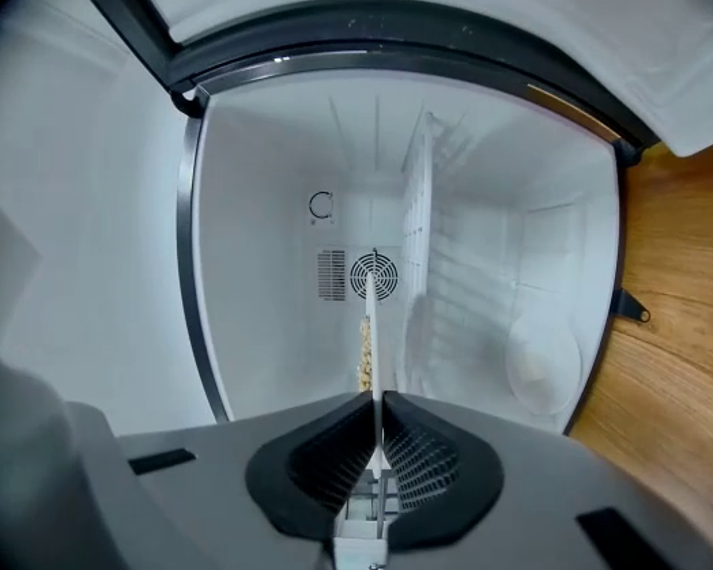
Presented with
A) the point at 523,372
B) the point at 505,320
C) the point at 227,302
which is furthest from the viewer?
the point at 505,320

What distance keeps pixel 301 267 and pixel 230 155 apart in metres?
0.21

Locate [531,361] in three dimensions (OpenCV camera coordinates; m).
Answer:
(0.263, 0.115, 0.235)

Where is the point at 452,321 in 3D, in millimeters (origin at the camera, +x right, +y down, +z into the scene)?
(180, 69, 356)

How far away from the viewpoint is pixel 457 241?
33.3 cm

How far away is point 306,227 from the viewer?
0.35m

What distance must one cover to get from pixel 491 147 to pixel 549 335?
0.852ft

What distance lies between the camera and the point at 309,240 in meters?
0.35

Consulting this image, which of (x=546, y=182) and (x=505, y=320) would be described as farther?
(x=505, y=320)

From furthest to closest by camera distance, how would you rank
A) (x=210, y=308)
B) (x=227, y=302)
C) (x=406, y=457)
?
1. (x=227, y=302)
2. (x=210, y=308)
3. (x=406, y=457)

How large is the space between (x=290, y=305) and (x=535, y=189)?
1.423 ft

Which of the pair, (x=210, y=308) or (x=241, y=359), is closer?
(x=210, y=308)

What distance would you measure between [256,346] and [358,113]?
27.5 centimetres

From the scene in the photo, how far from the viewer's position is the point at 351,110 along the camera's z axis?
0.528ft

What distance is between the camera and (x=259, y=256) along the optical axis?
23.9 cm

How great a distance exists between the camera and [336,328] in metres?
0.37

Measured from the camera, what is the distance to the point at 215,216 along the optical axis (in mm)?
166

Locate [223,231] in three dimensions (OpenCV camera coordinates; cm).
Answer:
(-12.6, -5.1, 17.9)

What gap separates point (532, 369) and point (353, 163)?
0.40 meters

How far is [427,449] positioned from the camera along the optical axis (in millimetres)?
63

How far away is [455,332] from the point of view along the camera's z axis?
358mm

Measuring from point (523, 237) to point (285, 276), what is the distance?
1.293 feet

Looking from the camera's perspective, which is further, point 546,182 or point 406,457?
point 546,182
